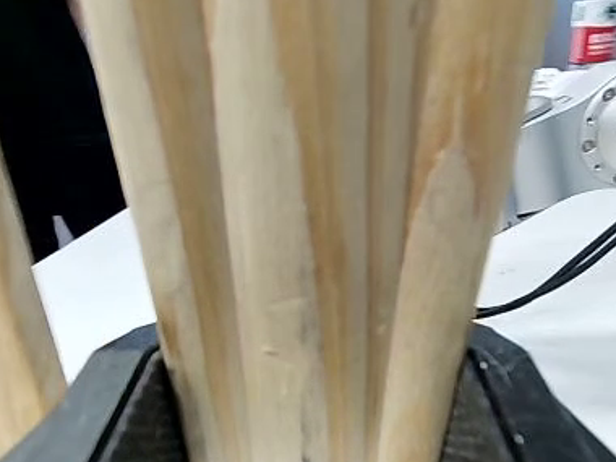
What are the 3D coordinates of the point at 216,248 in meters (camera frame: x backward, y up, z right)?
(-0.064, -0.002, -0.012)

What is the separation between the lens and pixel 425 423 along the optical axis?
0.253 ft

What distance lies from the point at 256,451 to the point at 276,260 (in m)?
0.036

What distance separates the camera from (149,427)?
0.064 meters

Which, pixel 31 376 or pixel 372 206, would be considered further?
pixel 31 376

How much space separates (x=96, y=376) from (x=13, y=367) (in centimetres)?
15.1

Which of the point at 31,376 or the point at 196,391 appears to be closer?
the point at 196,391

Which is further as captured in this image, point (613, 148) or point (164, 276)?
point (613, 148)

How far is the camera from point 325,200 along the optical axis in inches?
2.42

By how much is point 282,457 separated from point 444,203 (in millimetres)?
49

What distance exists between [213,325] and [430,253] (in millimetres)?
31

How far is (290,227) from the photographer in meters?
0.062

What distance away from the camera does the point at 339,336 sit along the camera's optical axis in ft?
0.225

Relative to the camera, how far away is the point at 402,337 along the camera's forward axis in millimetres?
68

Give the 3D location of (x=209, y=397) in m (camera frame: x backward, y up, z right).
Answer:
(-0.070, -0.025, -0.015)

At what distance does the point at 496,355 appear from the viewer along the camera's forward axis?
0.221 ft

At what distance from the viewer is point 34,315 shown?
195 millimetres

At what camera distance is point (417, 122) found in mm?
62

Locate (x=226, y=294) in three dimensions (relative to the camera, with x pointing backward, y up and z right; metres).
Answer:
(-0.066, -0.009, -0.011)

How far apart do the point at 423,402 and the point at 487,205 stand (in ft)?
0.100
